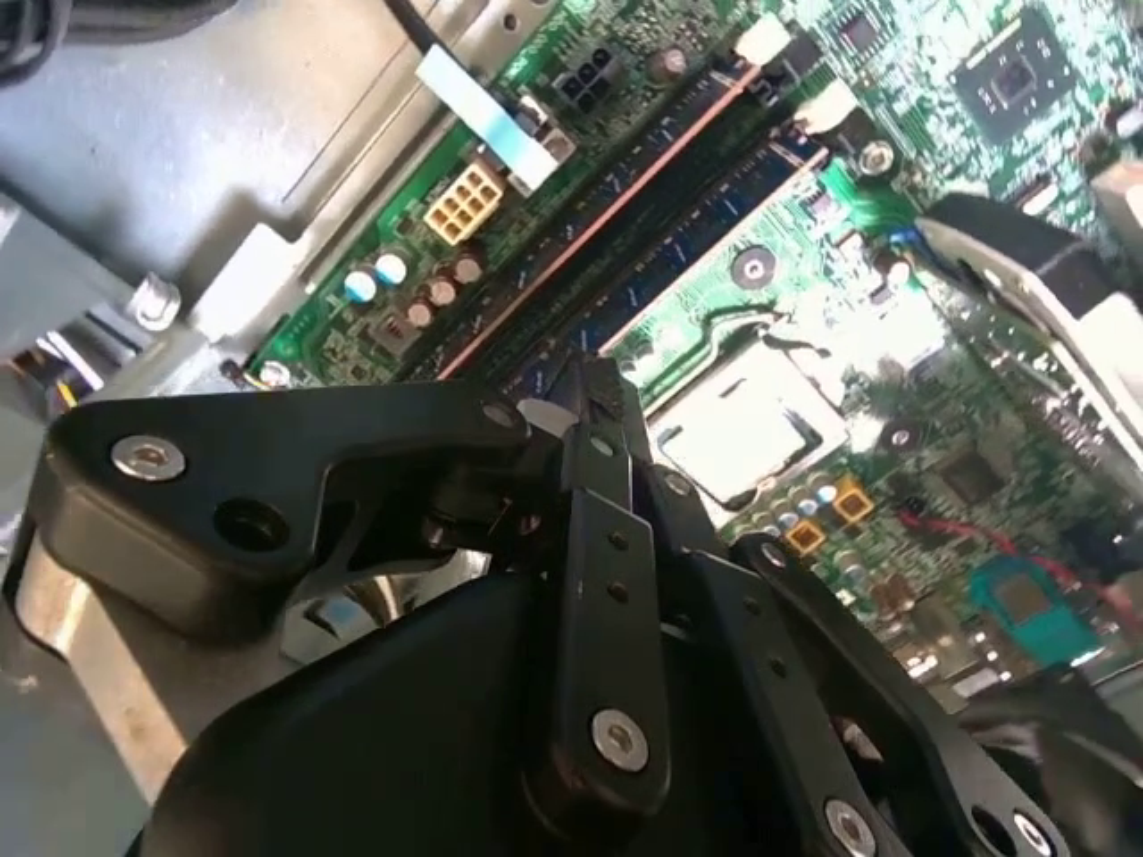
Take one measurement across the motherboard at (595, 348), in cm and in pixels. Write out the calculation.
Actual span ~ 19.2 cm
Edges: (263, 348), (1051, 348)
Apparent span = 1051 - 263 = 788 px
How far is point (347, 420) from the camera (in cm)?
9.1
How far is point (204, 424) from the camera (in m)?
0.077
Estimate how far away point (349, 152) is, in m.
0.189
